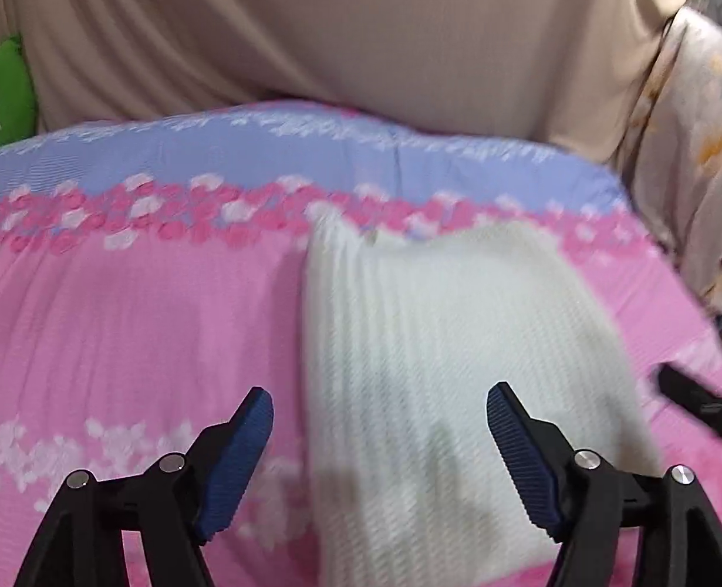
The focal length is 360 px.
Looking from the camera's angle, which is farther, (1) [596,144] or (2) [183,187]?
(1) [596,144]

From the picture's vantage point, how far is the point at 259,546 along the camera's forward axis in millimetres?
159

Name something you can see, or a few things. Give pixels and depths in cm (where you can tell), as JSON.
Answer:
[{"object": "pink flowered bedspread", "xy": [85, 334], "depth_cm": 22.4}, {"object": "sweater", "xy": [449, 392]}]

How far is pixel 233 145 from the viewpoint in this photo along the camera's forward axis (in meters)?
0.44

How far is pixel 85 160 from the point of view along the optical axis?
0.38 meters

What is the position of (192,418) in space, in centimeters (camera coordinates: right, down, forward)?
(-10.8, 7.9, 20.4)

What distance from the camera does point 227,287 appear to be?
281 mm

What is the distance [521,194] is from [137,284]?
1.631 feet

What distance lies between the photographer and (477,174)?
49.5 centimetres

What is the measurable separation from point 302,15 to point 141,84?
1.081 feet

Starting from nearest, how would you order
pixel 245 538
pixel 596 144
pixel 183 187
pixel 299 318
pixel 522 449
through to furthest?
pixel 522 449
pixel 245 538
pixel 299 318
pixel 183 187
pixel 596 144

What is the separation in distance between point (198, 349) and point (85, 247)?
0.18 m

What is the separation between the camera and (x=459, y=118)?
59.0 centimetres

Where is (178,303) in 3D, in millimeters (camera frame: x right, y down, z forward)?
(-143, 8, 261)

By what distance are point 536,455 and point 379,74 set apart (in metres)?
0.60

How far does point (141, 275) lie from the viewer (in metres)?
0.27

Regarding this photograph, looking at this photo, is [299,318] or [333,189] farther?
[333,189]

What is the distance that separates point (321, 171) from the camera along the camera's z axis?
1.437 ft
